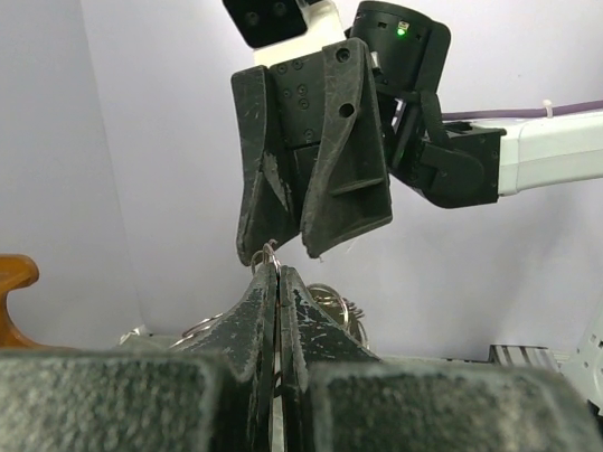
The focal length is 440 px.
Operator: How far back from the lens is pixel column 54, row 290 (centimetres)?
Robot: 71.3 centimetres.
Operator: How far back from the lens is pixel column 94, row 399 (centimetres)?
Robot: Pixel column 94, row 399 sits about 3.1 centimetres away.
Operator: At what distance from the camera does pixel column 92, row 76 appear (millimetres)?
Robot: 779 millimetres, roughly.
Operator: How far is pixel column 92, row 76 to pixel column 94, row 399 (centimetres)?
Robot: Looks like 88.1 centimetres.
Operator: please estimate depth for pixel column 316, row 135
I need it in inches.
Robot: 10.0 inches.
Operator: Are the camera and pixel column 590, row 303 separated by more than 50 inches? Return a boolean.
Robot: False
